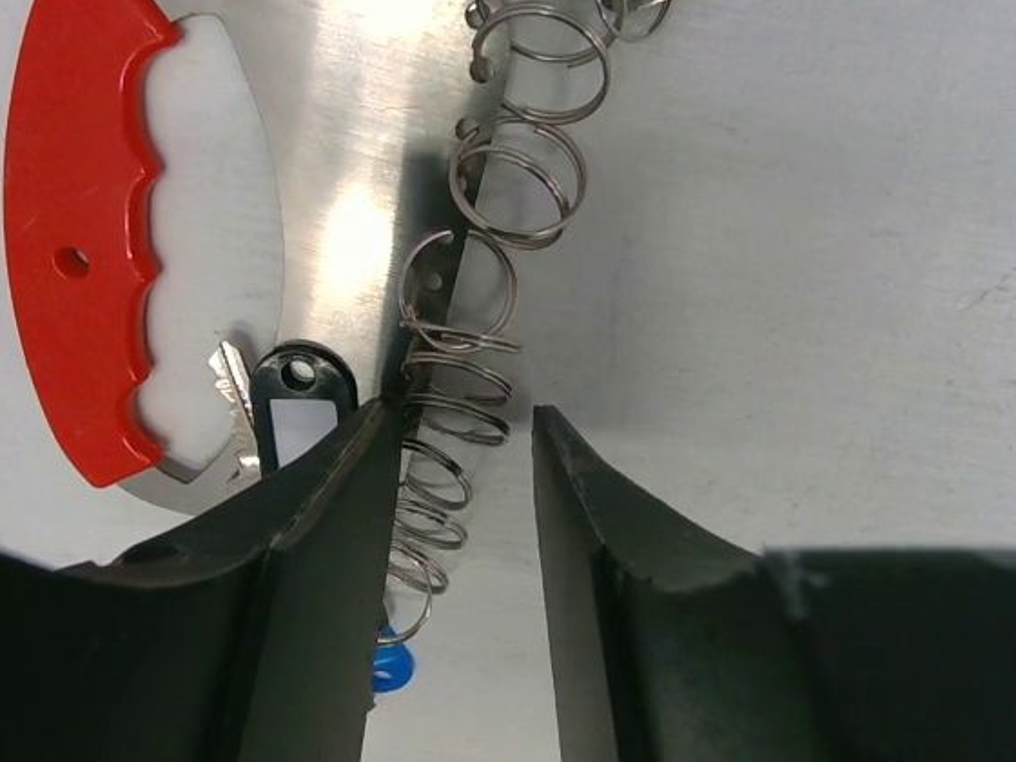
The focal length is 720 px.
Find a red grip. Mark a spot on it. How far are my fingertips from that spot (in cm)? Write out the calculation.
Where the fingertips would meet: at (462, 417), depth ≈ 14.9 cm
Red grip: at (84, 164), depth ≈ 13.5 cm
Ahead = object depth - fingertip depth = 13.5 - 14.9 = -1.4 cm
Right of the fingertips ≈ -7.2 cm
Down from the fingertips ≈ -5.0 cm
Total distance = sqrt(ahead^2 + right^2 + down^2) = sqrt((-1.4)^2 + (-7.2)^2 + (-5.0)^2) = 8.9 cm
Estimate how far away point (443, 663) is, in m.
0.201
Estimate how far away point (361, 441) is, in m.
0.118
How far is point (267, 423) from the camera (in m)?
0.159
